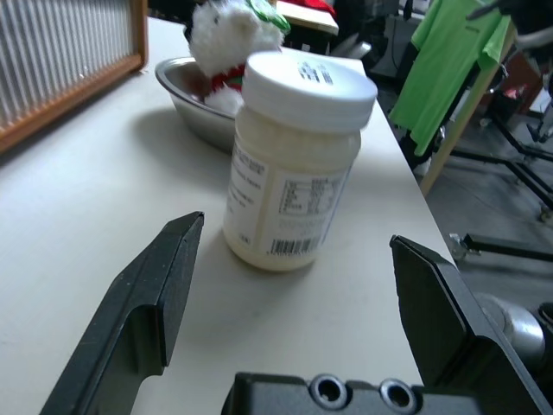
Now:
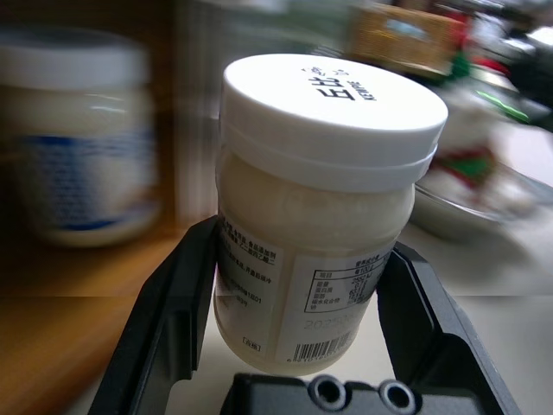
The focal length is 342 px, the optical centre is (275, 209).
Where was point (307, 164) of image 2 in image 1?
moved
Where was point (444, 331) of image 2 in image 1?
on the gripper
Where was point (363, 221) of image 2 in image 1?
moved
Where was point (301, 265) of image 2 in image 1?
moved
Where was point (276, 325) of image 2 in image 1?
moved
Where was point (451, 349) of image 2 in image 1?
on the gripper
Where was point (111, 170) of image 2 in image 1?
out of view
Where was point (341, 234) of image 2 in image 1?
moved
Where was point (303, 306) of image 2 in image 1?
moved
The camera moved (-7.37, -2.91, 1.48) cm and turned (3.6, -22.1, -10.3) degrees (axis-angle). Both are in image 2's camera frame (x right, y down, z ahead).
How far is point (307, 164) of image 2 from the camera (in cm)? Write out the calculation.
Same point in image 1: it moved, so can't triangulate
Depth by eye ≈ 6.5 cm
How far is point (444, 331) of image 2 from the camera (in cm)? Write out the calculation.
Same point in image 1: it moves with the camera, so can't triangulate
Depth by eye ≈ 7.0 cm
